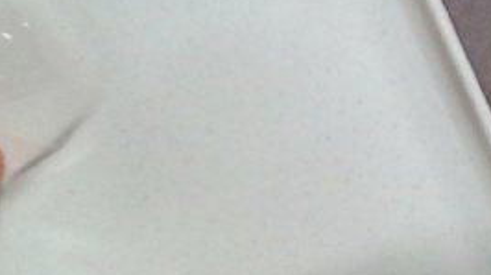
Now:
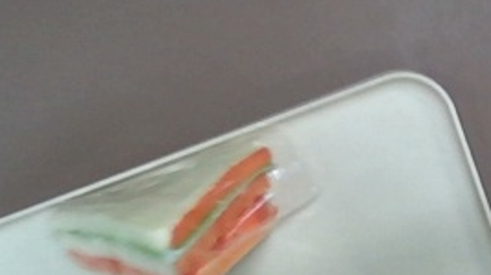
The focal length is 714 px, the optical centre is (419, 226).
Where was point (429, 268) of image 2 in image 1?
[355, 266]
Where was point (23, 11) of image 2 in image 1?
out of view
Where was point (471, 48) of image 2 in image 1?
out of view
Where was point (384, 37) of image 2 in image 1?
out of view
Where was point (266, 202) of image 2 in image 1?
out of view
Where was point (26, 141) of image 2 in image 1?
out of view
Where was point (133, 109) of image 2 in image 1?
out of view
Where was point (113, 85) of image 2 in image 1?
out of view
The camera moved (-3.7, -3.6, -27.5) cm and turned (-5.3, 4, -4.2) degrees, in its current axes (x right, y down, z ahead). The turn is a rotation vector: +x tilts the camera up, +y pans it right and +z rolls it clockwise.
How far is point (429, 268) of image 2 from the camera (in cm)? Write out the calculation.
In image 1: (355, 266)
Lens distortion: small
Corrected for the turn = (355, 266) rotated by (5.3, -4, 4.2) degrees = (304, 193)
Parallax in x = 304 − 429 = -125 px
Pixels from centre = 304 − 419 = -115 px
Depth = (focal length × move right − pixels from centre × move ahead) ÷ parallax = (714 × (-3.7) − (-115) × (-27.5)) ÷ (-125) = (-2641.8 − 3162.5) ÷ (-125) = -5804.3 ÷ (-125) = 46.4 cm
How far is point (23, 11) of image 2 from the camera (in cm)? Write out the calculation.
In image 1: out of view, so can't triangulate
Depth by eye ≈ 45.1 cm
